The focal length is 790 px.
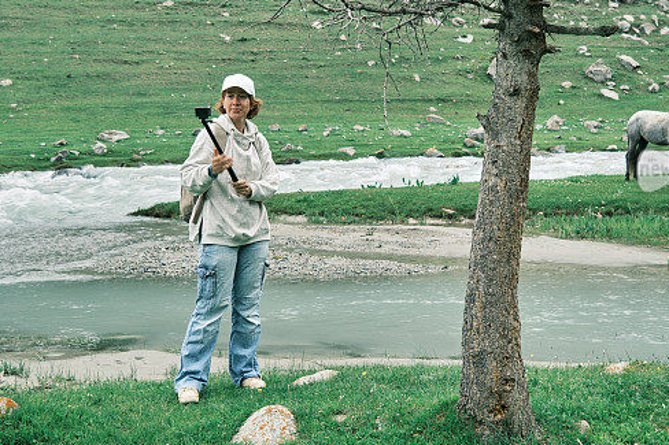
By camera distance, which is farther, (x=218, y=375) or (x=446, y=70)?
(x=446, y=70)

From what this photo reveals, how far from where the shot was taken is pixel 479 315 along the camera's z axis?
7.01 meters

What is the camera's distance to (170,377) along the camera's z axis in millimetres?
10105

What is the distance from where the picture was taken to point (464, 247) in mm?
20208

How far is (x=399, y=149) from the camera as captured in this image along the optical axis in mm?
36326

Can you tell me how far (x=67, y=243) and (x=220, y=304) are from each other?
14.8 meters

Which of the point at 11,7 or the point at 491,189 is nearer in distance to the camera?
the point at 491,189

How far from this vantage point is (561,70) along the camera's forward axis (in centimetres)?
5489

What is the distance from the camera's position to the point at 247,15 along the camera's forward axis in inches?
2339

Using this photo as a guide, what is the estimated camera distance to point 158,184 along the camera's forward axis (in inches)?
1207

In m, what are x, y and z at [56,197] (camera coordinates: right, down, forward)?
(-9.78, -0.91, 28.66)

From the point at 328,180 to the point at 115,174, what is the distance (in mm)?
8679

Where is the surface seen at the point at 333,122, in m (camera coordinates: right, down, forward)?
(-0.03, -5.55, 43.47)

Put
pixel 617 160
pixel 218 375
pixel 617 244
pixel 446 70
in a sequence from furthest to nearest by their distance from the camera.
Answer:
pixel 446 70
pixel 617 160
pixel 617 244
pixel 218 375

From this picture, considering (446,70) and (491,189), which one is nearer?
(491,189)

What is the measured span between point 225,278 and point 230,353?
0.97m

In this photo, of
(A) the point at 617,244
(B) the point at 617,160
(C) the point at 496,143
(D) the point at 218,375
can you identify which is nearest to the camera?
(C) the point at 496,143

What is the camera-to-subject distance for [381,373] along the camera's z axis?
963 cm

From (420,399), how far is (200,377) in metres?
2.40

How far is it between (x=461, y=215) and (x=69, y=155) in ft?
61.5

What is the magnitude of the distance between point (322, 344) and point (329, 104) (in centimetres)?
3562

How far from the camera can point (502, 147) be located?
268 inches

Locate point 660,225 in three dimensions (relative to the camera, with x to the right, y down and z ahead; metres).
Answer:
(8.72, 0.08, 20.61)
